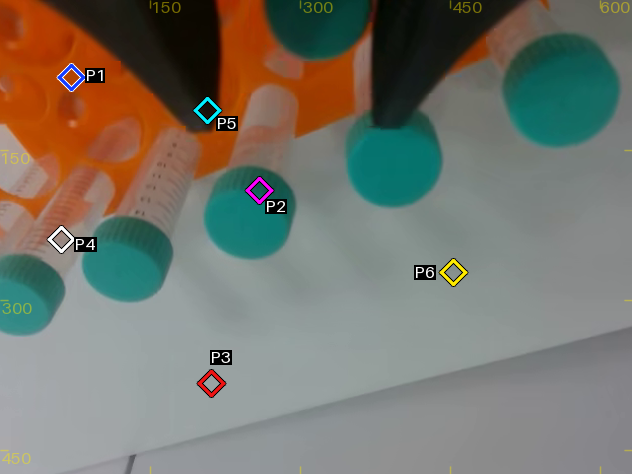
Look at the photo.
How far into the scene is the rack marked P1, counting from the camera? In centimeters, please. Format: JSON {"value_cm": 16}
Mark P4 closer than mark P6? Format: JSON {"value": true}
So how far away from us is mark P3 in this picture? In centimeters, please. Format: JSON {"value_cm": 32}
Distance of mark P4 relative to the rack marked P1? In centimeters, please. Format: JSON {"value_cm": 5}
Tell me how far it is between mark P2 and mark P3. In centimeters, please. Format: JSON {"value_cm": 24}
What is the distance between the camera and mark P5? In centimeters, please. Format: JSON {"value_cm": 11}
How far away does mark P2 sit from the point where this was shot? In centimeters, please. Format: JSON {"value_cm": 11}
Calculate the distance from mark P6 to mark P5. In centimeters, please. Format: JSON {"value_cm": 19}
